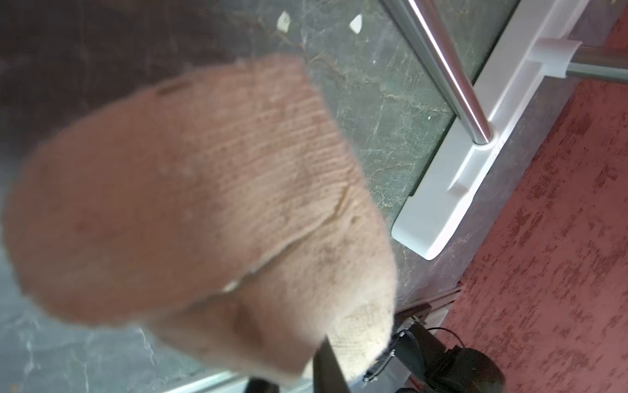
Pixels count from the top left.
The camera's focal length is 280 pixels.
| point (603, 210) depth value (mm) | 569 |
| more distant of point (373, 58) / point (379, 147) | point (379, 147) |
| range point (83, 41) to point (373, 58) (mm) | 145 |
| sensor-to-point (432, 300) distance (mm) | 566 |
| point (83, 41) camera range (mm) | 84 |
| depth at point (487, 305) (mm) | 675 |
